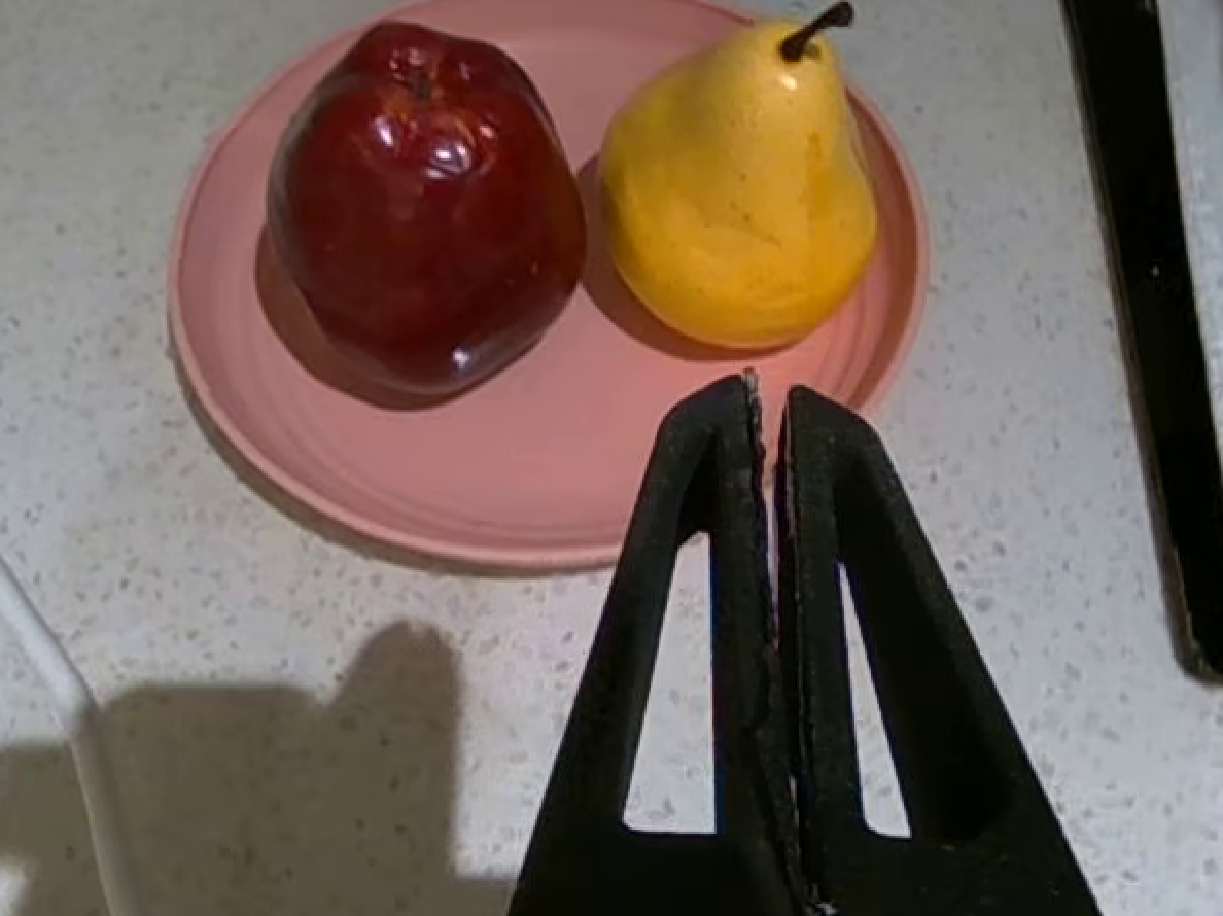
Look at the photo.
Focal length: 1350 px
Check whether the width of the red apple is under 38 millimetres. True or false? False
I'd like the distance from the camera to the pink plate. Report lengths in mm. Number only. 346
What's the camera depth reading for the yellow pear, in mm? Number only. 306
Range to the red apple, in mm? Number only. 293
